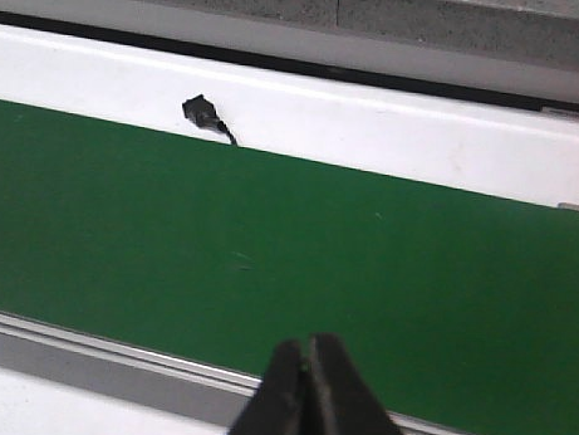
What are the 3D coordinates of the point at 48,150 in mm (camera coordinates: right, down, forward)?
(-150, -42, 391)

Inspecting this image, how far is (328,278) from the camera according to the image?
12.79 inches

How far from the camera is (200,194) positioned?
1.195 ft

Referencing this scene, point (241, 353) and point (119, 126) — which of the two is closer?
point (241, 353)

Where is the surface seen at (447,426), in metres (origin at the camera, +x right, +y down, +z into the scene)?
(0.070, 0.093, 0.274)

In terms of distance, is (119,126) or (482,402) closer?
(482,402)

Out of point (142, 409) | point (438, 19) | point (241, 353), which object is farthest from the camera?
point (438, 19)

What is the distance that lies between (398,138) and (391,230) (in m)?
0.171

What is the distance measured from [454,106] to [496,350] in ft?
0.906

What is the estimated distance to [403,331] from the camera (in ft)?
0.999

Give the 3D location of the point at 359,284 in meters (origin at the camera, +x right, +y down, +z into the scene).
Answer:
(0.037, 0.035, 0.322)

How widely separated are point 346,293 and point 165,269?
0.317 ft

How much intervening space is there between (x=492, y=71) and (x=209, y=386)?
0.351m

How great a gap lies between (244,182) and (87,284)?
0.347 feet

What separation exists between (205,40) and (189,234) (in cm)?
27.6

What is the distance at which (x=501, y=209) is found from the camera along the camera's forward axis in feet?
1.158

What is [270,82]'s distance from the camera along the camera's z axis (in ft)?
1.791

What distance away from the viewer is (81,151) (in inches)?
15.35

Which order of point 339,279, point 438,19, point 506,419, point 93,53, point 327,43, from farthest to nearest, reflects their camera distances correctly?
point 93,53 > point 327,43 > point 438,19 > point 339,279 > point 506,419

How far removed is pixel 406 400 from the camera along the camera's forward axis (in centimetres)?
28.1

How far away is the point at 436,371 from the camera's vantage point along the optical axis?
11.43 inches

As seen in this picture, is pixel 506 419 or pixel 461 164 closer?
pixel 506 419

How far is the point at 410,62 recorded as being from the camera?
520 millimetres
